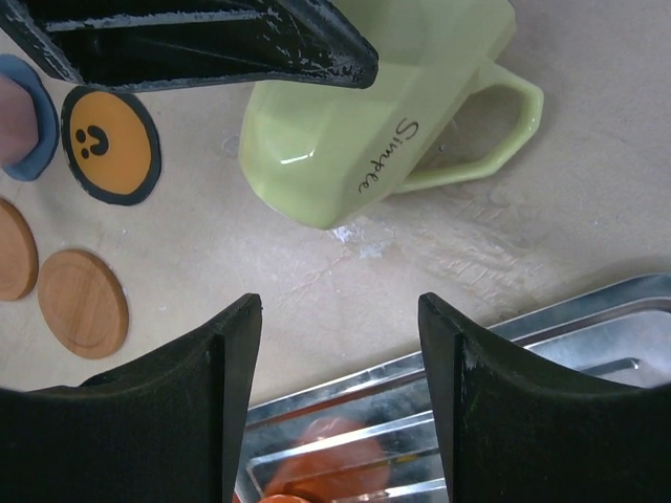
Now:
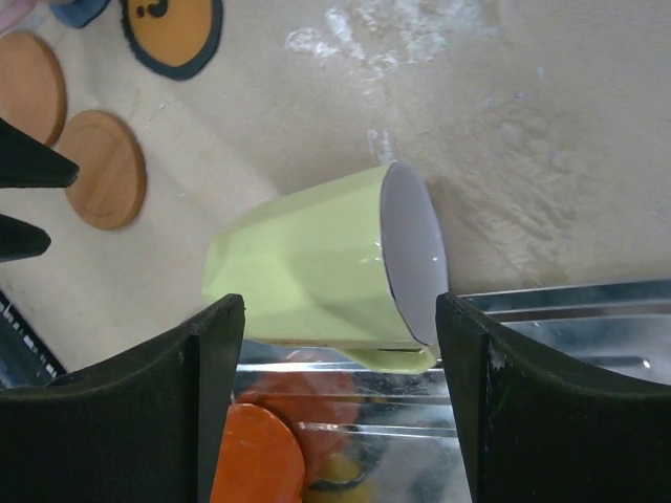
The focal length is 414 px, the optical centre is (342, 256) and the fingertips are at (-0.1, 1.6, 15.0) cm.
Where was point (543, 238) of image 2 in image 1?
[505, 270]
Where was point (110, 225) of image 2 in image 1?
[103, 353]
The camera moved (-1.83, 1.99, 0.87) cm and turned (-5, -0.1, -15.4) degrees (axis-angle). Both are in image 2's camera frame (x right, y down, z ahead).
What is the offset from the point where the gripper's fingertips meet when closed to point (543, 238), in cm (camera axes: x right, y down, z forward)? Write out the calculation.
In image 1: (505, 270)
Lens distortion: small
Without the rotation = (505, 270) rotated by (5, 0.1, 15.4) degrees = (500, 277)
Shift in x = 500 - 543 = -43 px
Pixels from centre = 500 - 342 = 158 px
Depth = (focal length × move right - pixels from centre × move ahead) / shift = (414 × (-1.83) - 158 × 0.87) / (-43) = (-757.62 - 137.46) / (-43) = -895.08 / (-43) = 20.8 cm
Right of the camera = (x - centre x) × depth / focal length = (543 - 342) × 20.8 / 414 = 10.1 cm
Down from the camera = (y - centre y) × depth / focal length = (238 - 256) × 20.8 / 414 = -0.9 cm
Offset = (right, down, depth) - fingertips = (10.1, -0.9, 20.8) - (-0.1, 1.6, 15.0) = (10.2, -2.5, 5.8) cm
Between the fingers? no
